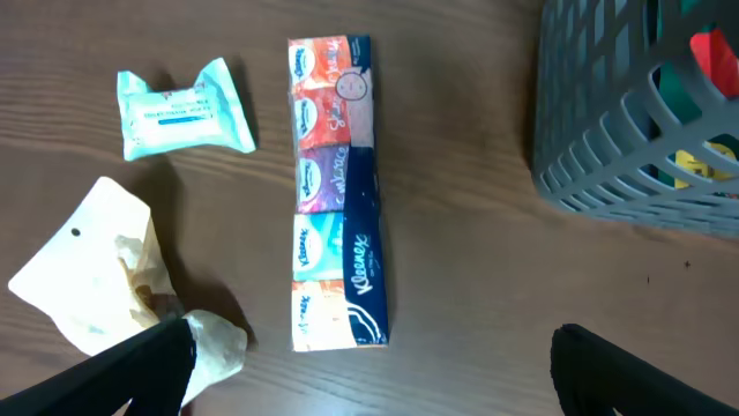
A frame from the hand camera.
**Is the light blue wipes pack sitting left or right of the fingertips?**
Left.

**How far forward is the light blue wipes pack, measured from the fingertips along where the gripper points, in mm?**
Approximately 265mm.

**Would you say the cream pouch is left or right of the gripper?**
Left.

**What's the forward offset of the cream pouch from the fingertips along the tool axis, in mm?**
Approximately 206mm.

